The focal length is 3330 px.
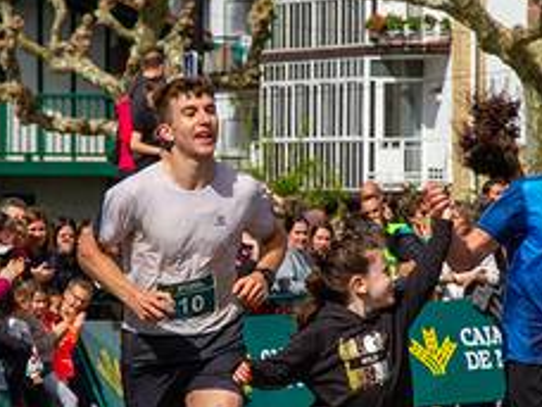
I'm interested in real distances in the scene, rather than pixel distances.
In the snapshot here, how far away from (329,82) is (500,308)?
61.5 m

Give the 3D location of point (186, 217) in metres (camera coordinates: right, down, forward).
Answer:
(-0.31, 0.05, 12.14)

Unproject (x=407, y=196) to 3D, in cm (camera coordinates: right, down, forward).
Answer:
(138, -7, 3348)

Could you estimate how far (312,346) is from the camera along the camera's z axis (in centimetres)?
1133

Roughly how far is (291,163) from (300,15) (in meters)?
4.09

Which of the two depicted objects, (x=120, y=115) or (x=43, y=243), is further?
(x=43, y=243)

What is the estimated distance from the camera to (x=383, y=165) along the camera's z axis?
2785 inches

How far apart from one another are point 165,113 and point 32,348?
1112 cm

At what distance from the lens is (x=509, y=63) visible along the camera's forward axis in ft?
145

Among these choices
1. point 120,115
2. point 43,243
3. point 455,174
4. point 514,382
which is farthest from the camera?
point 455,174

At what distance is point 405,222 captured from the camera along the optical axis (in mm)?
31056

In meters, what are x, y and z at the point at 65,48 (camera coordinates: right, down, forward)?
(-3.34, -2.51, 54.25)

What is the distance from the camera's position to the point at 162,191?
480 inches

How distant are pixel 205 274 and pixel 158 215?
0.92 feet

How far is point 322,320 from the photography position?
11.4 metres

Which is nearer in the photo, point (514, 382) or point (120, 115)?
point (514, 382)

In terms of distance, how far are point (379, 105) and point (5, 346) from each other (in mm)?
48152

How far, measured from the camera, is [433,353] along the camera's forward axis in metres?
27.0

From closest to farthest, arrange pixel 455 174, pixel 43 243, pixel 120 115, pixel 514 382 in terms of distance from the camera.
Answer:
pixel 514 382 → pixel 120 115 → pixel 43 243 → pixel 455 174

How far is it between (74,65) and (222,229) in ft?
137

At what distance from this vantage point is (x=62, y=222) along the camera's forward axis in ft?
84.7

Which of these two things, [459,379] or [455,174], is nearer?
[459,379]

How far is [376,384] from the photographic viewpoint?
11322 mm
